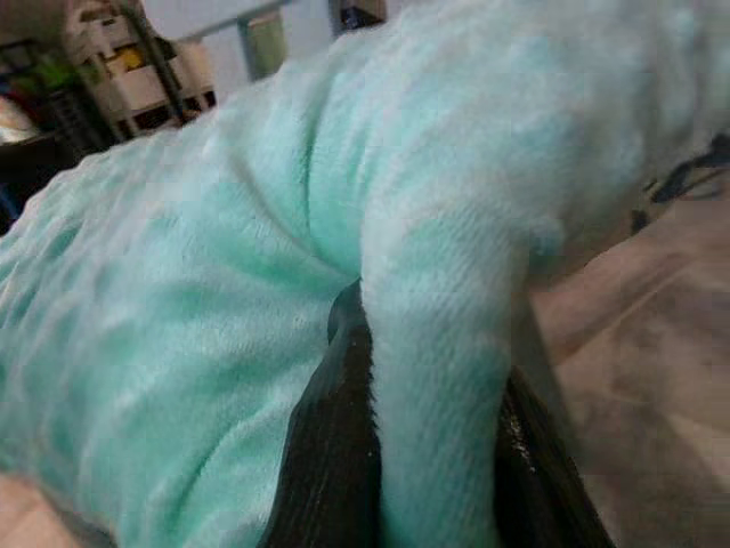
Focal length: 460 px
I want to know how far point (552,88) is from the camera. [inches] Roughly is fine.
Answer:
approx. 3 inches
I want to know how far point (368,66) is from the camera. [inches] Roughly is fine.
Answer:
approx. 4 inches
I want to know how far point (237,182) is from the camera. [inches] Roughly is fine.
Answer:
approx. 4 inches
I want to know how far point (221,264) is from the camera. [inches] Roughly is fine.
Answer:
approx. 4 inches
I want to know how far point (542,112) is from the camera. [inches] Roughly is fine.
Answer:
approx. 3 inches
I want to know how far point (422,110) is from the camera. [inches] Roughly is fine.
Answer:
approx. 3 inches
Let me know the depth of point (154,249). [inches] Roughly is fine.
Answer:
approx. 4 inches
